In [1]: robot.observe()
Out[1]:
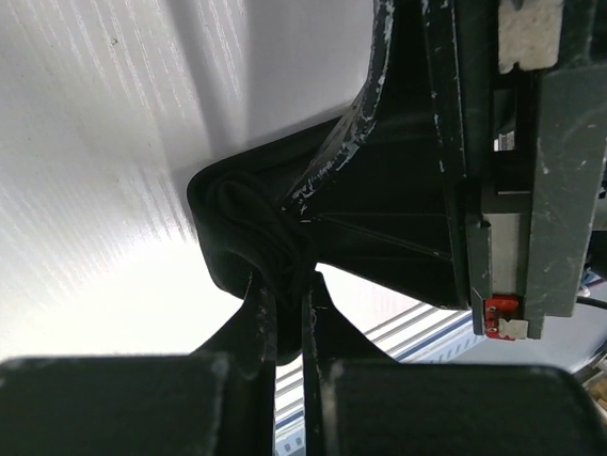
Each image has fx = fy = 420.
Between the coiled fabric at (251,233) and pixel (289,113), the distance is 52 millimeters.
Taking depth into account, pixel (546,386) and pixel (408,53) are 76 millimeters apart.
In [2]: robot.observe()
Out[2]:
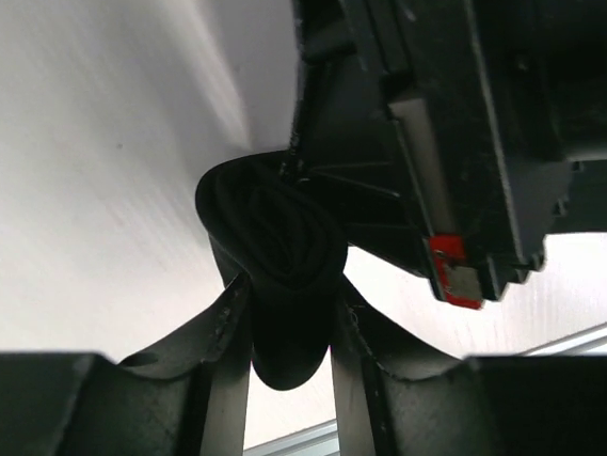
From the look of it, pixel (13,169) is 157 millimeters from the camera.
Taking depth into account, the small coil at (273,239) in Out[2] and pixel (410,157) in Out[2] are 65 millimeters apart.
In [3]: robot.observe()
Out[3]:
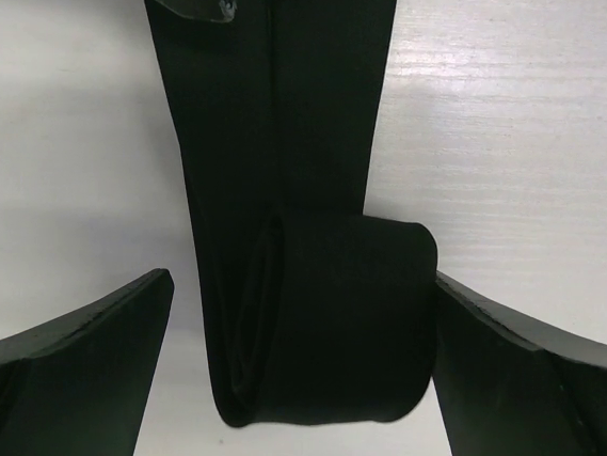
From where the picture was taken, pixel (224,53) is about 123 millimeters away.
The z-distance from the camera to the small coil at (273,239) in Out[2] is 134 millimeters.
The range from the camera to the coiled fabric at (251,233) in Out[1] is 140 millimeters.
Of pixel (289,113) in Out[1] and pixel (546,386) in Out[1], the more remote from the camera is pixel (289,113) in Out[1].
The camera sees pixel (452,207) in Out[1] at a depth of 103 millimeters.
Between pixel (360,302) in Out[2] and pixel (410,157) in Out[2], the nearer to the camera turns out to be pixel (410,157) in Out[2].
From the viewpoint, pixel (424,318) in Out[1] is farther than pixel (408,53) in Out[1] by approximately 246 millimeters.
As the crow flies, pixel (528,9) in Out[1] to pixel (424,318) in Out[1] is 300 millimeters.
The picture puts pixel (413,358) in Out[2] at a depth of 73 millimeters.
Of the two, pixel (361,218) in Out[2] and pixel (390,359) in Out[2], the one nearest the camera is pixel (390,359) in Out[2].
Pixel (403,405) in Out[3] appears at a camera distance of 125 millimeters.
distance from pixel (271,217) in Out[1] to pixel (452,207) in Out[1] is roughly 60 millimeters
